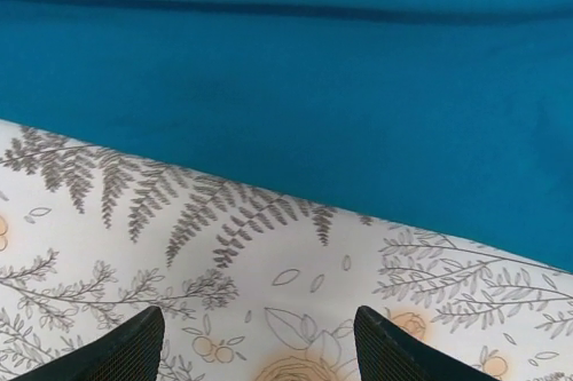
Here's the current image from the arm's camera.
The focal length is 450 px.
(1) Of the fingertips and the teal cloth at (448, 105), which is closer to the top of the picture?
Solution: the teal cloth at (448, 105)
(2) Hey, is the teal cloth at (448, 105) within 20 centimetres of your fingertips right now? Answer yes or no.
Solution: yes
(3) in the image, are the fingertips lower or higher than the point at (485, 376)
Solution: higher
